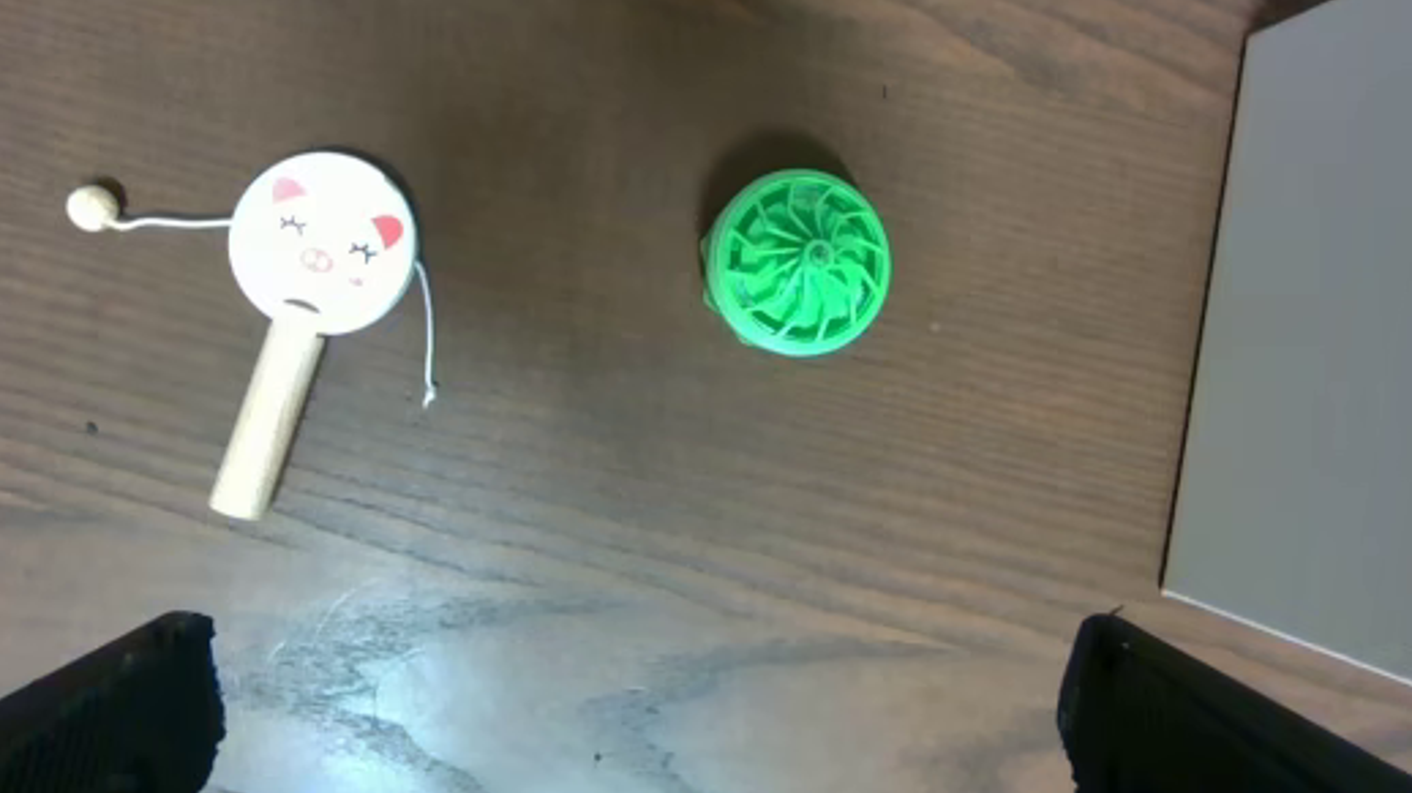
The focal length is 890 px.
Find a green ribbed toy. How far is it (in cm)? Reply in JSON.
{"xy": [800, 265], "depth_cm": 24.1}
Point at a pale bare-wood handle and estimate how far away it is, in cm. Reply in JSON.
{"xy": [290, 350], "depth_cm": 24.0}
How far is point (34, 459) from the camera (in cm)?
24.2
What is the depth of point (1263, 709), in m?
0.071
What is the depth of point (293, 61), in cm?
25.1
